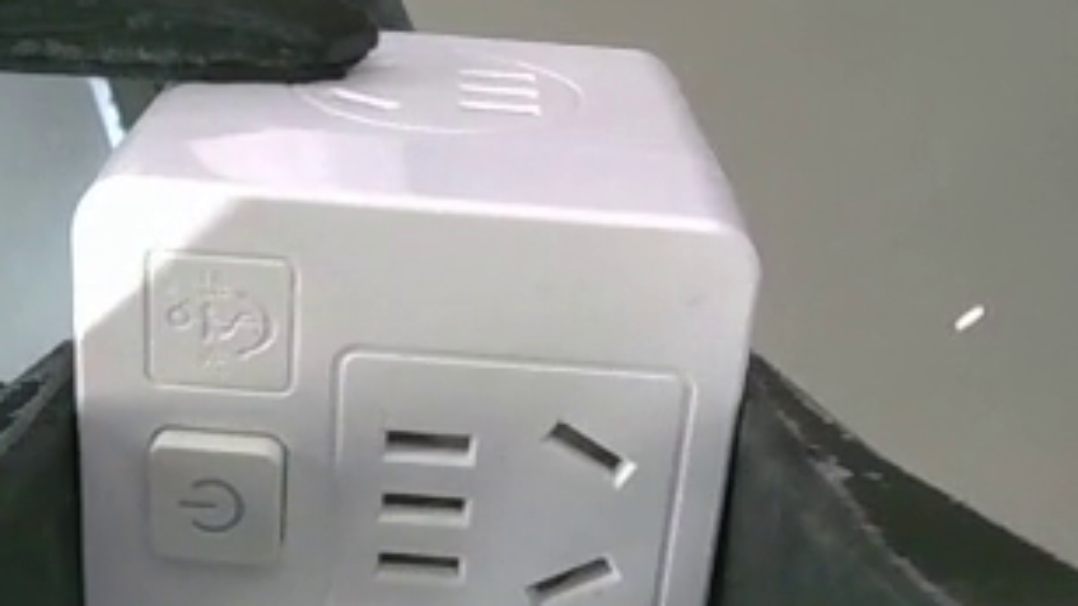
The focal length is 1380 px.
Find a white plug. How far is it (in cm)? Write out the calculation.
Pixel: (411, 313)
Edges: (77, 372), (734, 421)
Size in pixels = sqrt((734 - 77)**2 + (421 - 372)**2) = 659 px
True size ~ 5.8 cm
Depth = focal length * true size / size in pixels = 1380 * 5.8 / 659 = 12.1 cm
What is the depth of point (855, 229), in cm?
33.5
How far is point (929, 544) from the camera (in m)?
0.090
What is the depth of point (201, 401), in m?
0.121
